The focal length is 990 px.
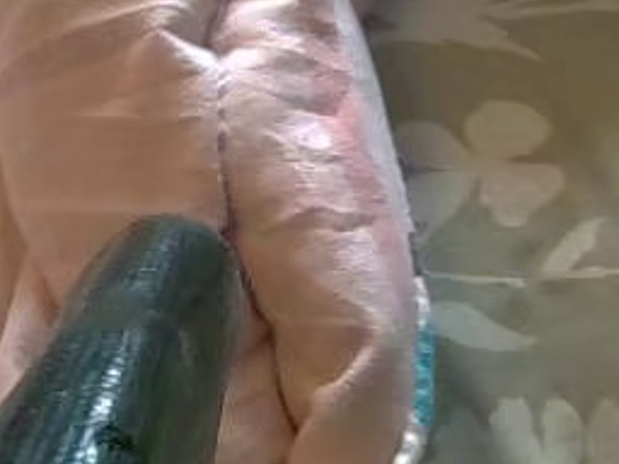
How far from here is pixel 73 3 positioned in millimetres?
214

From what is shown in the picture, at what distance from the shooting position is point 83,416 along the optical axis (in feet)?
0.22

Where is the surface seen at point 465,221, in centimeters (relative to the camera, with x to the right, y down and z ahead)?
(4.1, -0.3, 26.1)

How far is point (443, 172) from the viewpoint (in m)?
0.27

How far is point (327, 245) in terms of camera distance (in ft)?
0.64

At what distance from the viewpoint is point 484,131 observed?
0.28 m

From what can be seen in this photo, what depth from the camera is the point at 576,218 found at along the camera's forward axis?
0.26 m

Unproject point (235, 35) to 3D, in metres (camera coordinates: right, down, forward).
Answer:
(-0.016, -0.041, 0.206)

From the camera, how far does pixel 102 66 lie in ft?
0.69

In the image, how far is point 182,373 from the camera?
3.02 inches

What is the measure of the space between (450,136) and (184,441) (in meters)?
0.21

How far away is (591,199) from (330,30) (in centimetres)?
9.0

